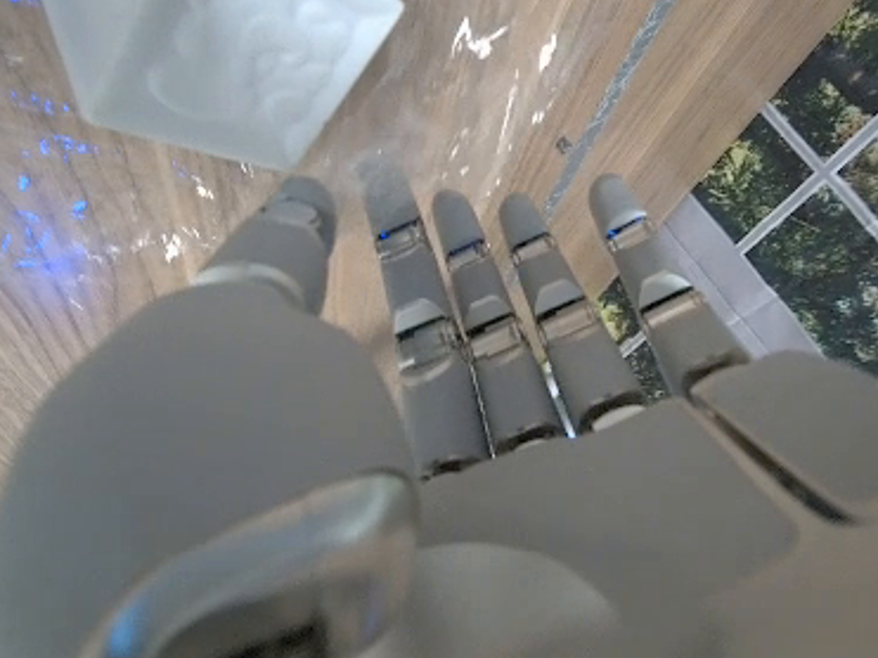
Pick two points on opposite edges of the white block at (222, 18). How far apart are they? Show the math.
Physical size ≈ 7.6 cm
Endpoints: (48, 18), (396, 18)
Size in the image = 396 − 48 = 348 px
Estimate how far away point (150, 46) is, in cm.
10.2
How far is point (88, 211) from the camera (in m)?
0.188
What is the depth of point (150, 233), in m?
0.211
